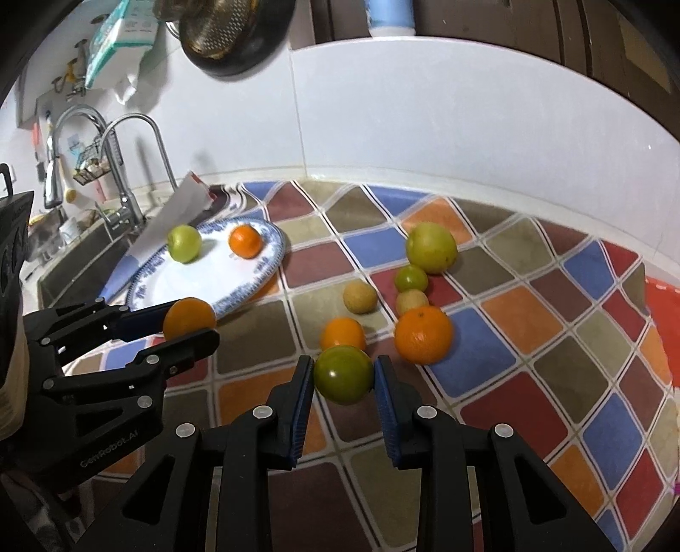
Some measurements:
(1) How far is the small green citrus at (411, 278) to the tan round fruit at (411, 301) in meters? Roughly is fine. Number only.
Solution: 0.03
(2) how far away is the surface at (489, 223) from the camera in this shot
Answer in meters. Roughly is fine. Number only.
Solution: 0.27
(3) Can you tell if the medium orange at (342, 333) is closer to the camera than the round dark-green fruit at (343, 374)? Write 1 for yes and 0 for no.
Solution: 0
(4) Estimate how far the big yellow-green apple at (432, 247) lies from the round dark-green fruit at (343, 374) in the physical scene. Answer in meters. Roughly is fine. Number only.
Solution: 0.16
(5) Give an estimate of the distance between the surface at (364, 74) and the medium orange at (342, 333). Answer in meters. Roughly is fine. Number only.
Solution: 0.30
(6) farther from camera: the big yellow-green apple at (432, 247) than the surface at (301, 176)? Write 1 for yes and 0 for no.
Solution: 0
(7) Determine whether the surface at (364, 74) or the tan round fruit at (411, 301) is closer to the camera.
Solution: tan round fruit at (411, 301)
